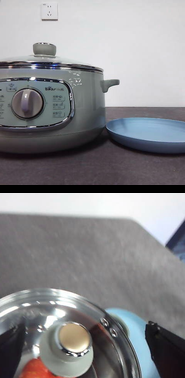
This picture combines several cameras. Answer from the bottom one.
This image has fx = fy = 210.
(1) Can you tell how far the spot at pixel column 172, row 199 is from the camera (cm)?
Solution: Approximately 128.5 centimeters
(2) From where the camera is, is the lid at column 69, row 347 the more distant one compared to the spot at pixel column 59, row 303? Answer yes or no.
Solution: No
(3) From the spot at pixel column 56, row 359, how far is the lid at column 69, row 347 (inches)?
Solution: Approximately 1.0 inches
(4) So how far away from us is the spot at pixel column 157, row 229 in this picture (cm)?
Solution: Approximately 143.0 centimeters
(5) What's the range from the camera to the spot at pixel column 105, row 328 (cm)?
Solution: Approximately 34.0 centimeters
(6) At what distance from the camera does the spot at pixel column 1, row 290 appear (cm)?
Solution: Approximately 49.2 centimeters
